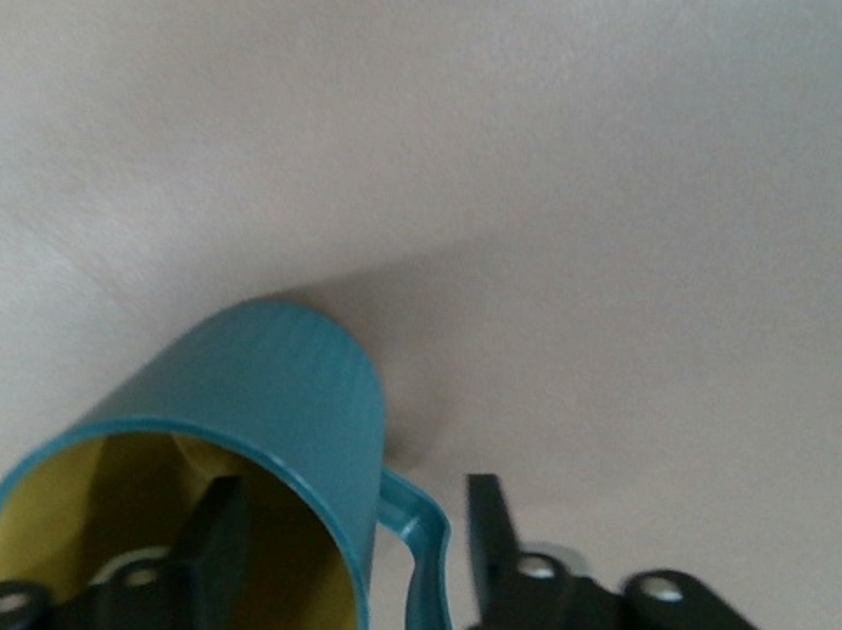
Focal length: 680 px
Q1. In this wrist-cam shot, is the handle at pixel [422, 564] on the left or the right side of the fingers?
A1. Right

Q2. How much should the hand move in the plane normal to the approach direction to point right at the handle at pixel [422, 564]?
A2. Right: 1.7 cm and down: 2.9 cm

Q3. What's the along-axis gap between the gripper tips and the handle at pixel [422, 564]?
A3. 2.3 cm

